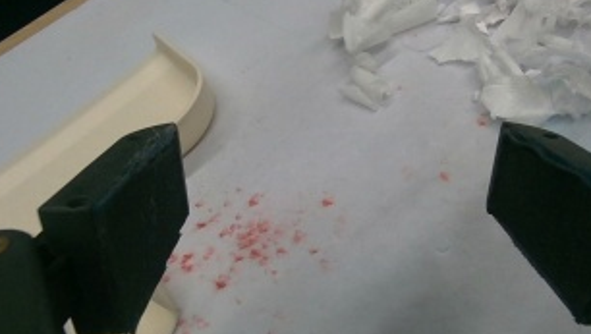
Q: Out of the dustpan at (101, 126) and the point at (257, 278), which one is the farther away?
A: The dustpan at (101, 126).
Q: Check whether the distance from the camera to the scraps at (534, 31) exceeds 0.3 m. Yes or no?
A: No.
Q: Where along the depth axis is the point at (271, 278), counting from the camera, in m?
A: 0.153 m.
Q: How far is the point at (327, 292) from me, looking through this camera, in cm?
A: 14.2 cm.
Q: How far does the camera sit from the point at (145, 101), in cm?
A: 24.7 cm.
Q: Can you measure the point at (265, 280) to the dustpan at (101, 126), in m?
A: 0.153 m.
